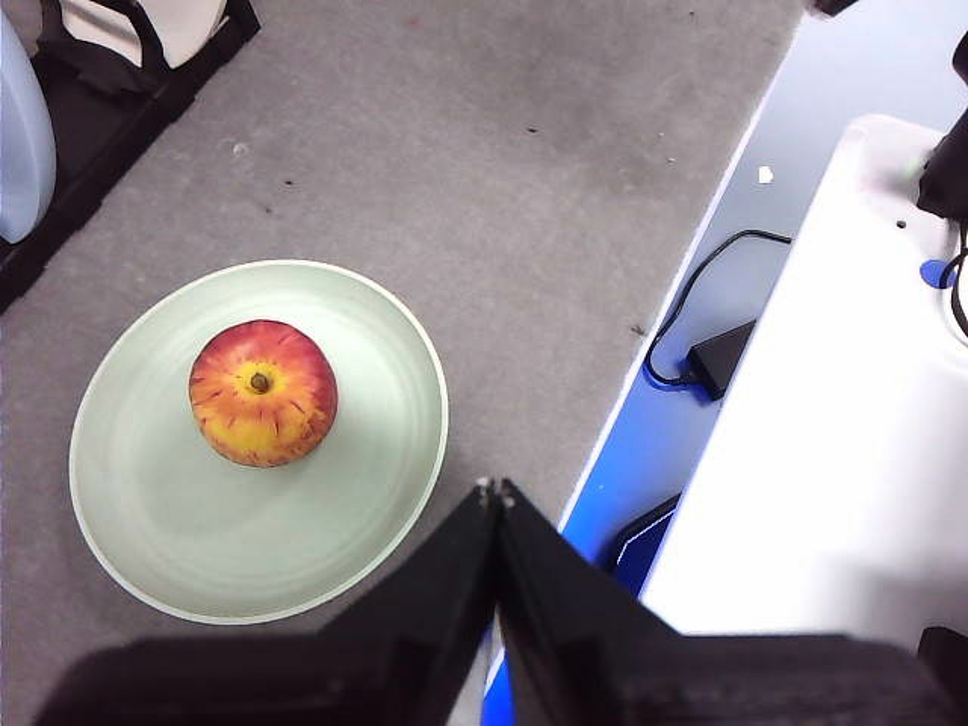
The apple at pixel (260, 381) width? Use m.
0.070 m
